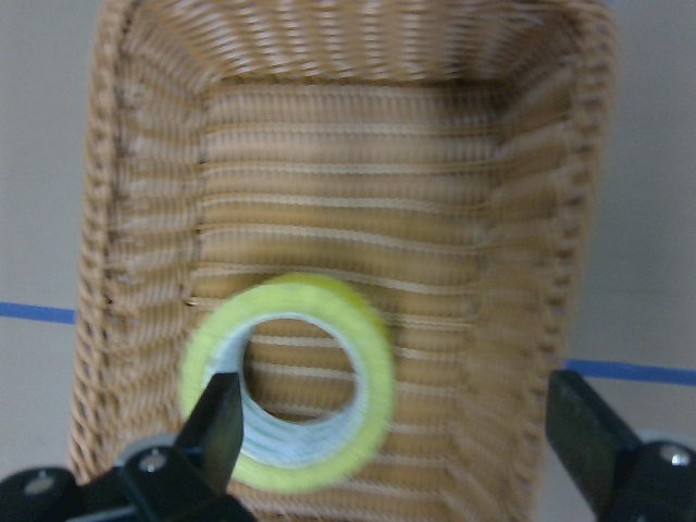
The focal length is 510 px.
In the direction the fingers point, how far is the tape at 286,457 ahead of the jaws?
About 4.1 in.
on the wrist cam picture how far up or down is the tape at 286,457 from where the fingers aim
Down by 3.7 in.
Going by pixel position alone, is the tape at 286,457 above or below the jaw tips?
Below.
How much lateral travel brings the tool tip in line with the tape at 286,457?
Left by 2.1 in.
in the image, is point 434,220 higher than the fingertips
Yes.
